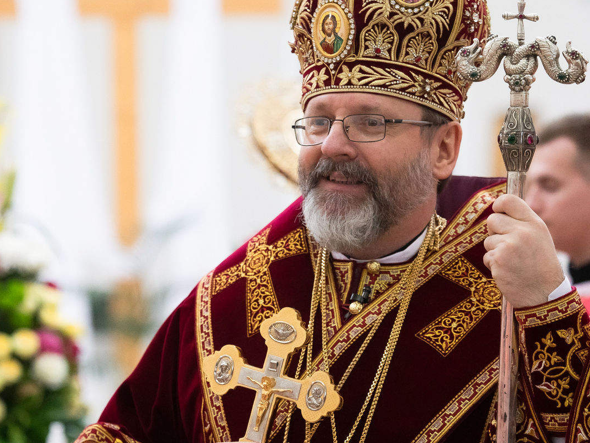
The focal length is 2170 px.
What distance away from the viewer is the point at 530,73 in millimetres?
3715

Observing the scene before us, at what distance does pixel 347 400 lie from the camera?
4.37m

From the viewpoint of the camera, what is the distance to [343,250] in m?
4.46

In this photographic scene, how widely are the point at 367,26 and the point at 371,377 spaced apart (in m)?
0.71

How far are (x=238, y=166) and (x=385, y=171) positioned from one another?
49.7 feet

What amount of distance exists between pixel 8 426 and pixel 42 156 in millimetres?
10948

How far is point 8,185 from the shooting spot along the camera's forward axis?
7.56 metres

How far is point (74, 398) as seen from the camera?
7.36 metres

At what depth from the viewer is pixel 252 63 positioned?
19.6 meters

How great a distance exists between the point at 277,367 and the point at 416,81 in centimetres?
66

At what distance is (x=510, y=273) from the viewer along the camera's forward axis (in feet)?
12.1

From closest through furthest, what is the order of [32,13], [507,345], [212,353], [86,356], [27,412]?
1. [507,345]
2. [212,353]
3. [27,412]
4. [86,356]
5. [32,13]

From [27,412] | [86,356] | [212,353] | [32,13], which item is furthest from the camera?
[32,13]

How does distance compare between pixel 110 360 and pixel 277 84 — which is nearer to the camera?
pixel 277 84

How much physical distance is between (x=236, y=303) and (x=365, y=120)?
608 mm

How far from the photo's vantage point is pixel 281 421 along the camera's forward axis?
174 inches

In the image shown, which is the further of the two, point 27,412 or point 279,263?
point 27,412

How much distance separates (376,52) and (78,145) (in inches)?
547

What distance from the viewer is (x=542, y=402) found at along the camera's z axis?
389 cm

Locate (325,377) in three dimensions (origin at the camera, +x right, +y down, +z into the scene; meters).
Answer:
(0.06, 0.30, 4.16)

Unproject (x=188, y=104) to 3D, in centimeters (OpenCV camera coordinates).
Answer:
(-92, -101, 1863)

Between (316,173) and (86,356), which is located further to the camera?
(86,356)

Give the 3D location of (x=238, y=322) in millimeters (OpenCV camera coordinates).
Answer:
(-122, 219, 4692)
